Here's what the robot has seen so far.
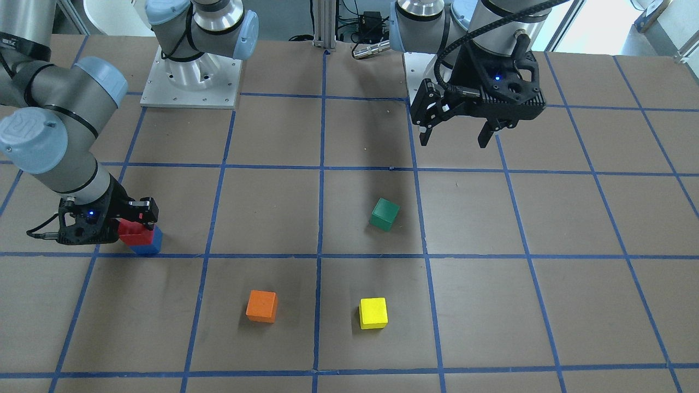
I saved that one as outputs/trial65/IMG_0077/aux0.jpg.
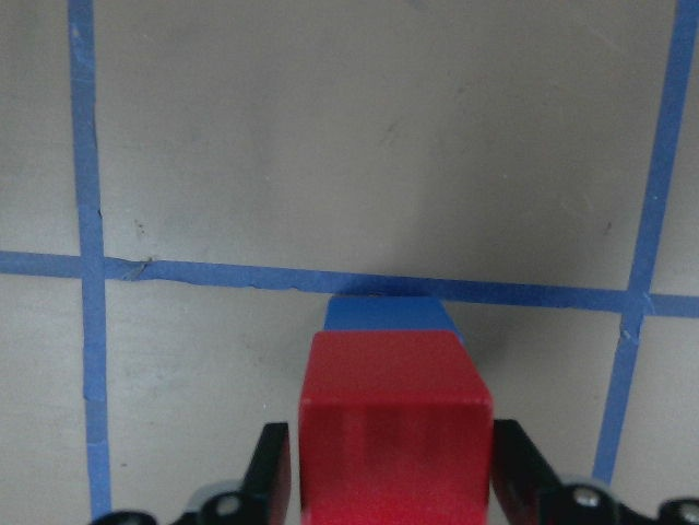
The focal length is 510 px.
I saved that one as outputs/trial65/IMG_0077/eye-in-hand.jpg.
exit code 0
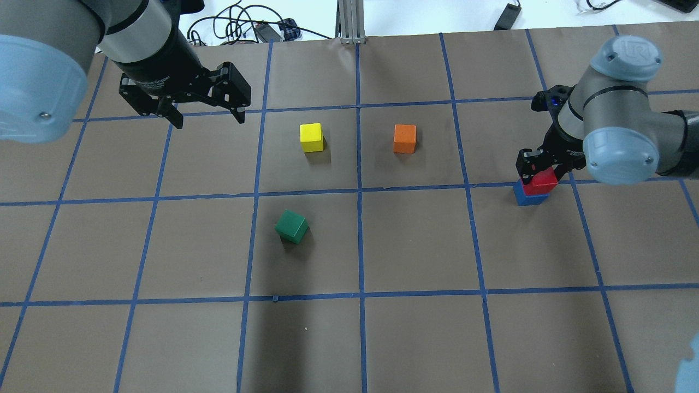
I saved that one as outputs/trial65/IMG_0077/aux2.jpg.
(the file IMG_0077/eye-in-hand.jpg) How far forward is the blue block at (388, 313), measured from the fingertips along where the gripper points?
3.9 centimetres
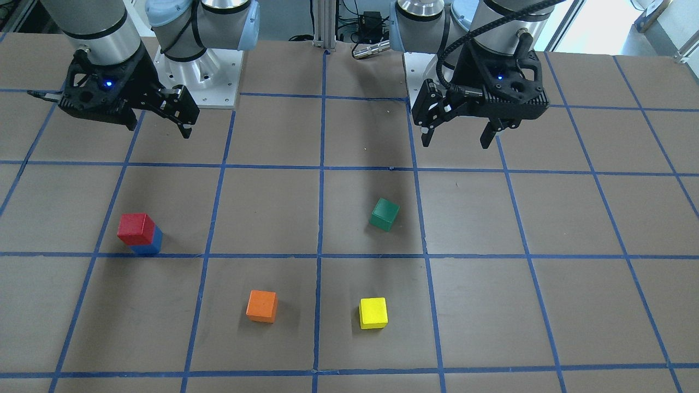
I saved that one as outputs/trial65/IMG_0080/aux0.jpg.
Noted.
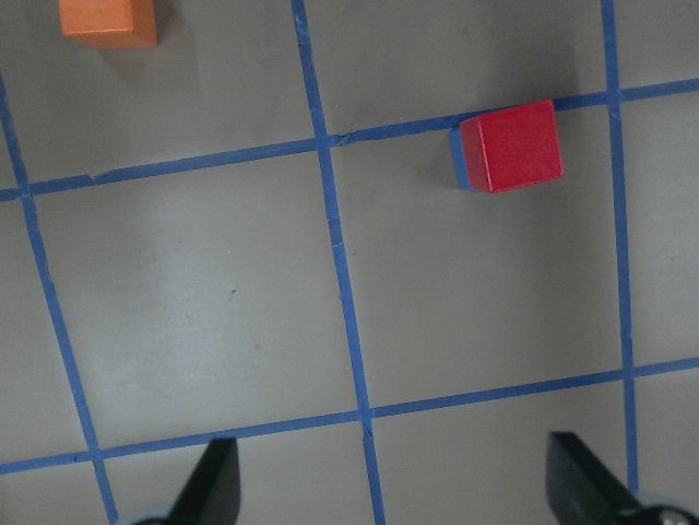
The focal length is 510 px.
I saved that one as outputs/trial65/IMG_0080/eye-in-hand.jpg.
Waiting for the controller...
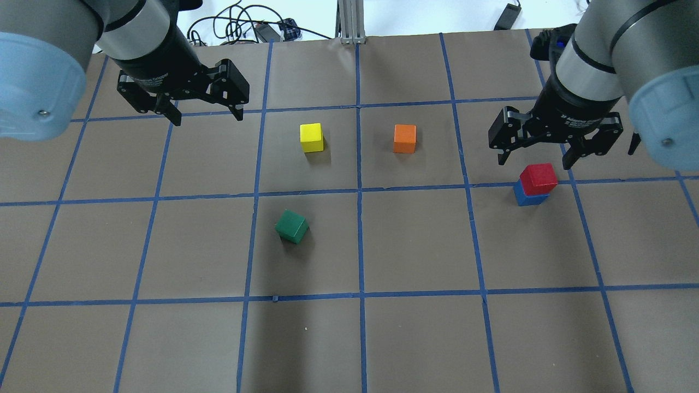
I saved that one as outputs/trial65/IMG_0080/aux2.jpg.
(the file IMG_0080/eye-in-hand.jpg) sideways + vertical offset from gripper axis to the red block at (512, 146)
8.9 centimetres to the right and 11.3 centimetres up
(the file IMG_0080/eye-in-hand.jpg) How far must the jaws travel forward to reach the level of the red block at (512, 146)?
17.8 centimetres
